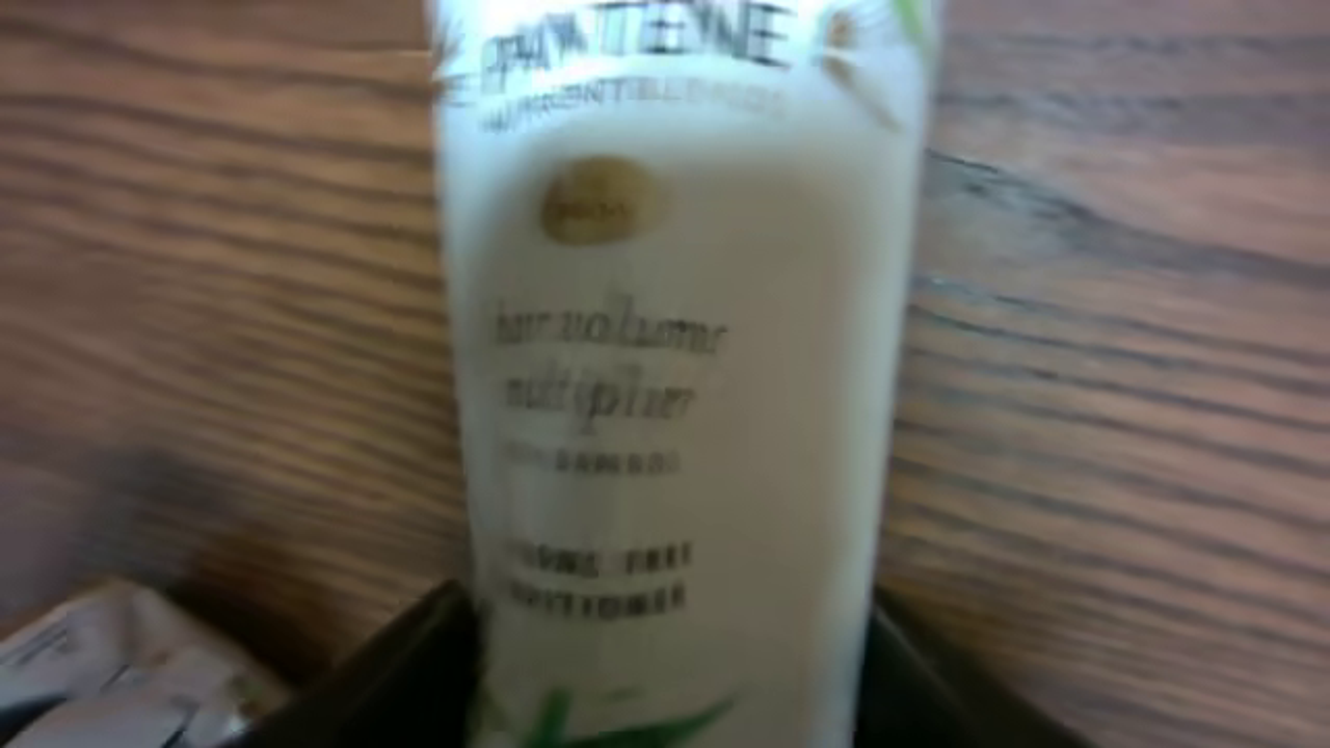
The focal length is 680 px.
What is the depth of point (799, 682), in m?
0.081
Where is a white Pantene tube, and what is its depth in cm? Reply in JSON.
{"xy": [680, 136], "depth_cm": 6.8}
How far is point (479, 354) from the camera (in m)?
0.080
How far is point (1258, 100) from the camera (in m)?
0.081
